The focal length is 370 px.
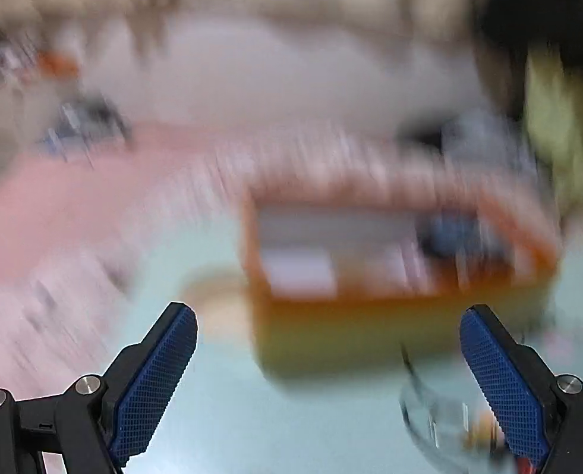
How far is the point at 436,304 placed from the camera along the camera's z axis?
0.740ft

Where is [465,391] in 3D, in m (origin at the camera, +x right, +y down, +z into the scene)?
(0.119, 0.111, 0.220)

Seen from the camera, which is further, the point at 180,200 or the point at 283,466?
the point at 180,200

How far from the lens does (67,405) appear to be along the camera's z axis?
0.067m

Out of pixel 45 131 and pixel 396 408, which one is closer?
pixel 396 408

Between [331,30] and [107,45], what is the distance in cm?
97.7

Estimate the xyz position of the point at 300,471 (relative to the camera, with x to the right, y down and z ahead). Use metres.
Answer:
(0.002, 0.128, 0.170)

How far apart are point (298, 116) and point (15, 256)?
43.67 inches

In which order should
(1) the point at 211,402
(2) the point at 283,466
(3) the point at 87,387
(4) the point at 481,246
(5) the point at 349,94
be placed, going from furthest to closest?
(5) the point at 349,94 > (4) the point at 481,246 > (1) the point at 211,402 > (2) the point at 283,466 > (3) the point at 87,387

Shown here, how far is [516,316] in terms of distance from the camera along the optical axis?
259mm

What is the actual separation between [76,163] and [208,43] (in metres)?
0.682

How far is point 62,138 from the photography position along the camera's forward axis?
1.250 m

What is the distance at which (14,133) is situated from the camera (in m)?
1.170

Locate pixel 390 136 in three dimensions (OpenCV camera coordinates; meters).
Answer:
(0.389, -0.397, 1.374)

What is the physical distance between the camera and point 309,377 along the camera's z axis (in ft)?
0.749

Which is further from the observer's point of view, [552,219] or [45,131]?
[45,131]

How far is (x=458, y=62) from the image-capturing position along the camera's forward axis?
3.981 ft

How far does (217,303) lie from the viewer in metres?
0.291

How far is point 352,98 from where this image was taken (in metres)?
1.326

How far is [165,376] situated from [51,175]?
117.2cm

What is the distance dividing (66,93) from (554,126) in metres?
1.762

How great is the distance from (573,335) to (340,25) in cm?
130.0

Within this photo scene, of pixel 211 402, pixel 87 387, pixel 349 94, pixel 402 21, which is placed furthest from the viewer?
pixel 349 94
